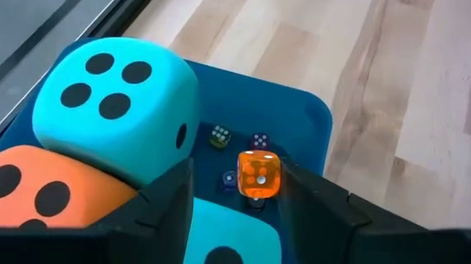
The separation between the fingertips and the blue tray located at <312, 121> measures 8.9 cm.
